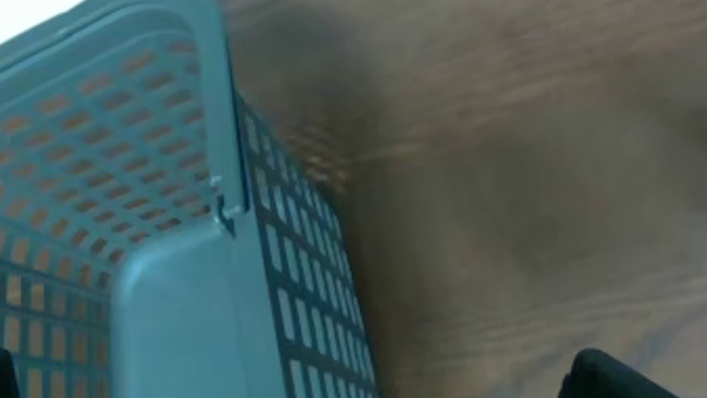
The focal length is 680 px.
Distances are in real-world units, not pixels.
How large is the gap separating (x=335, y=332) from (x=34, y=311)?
261 millimetres

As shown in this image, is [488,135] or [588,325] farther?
[488,135]

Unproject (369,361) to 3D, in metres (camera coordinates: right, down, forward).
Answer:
(0.010, 0.116, 0.505)

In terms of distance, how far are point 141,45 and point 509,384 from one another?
0.343m

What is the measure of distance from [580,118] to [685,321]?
16.3 centimetres

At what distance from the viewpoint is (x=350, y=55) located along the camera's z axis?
63.9cm

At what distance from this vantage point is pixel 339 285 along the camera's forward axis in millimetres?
486

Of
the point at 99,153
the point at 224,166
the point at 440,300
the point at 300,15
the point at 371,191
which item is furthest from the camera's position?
the point at 300,15

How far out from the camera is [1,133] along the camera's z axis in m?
0.438

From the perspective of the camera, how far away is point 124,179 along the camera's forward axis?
20.26 inches

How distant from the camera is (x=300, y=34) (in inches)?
26.38

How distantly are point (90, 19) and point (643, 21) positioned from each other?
418 mm

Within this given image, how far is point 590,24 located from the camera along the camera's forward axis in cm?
56.3

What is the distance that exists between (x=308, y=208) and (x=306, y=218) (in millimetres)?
22

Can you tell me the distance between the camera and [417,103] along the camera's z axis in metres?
0.597

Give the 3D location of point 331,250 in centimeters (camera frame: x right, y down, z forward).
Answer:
(-1.7, 3.6, 49.1)

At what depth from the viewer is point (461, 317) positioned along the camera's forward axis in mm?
530

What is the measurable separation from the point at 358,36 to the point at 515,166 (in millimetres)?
199

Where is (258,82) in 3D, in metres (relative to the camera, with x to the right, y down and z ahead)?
(-0.096, -0.116, 0.669)

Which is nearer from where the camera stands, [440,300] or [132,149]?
[132,149]

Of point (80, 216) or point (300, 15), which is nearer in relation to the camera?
point (80, 216)

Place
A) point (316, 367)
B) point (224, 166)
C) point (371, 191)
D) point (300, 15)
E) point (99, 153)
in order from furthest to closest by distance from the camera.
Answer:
point (300, 15) → point (371, 191) → point (99, 153) → point (316, 367) → point (224, 166)

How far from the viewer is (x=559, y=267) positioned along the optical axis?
0.516 m
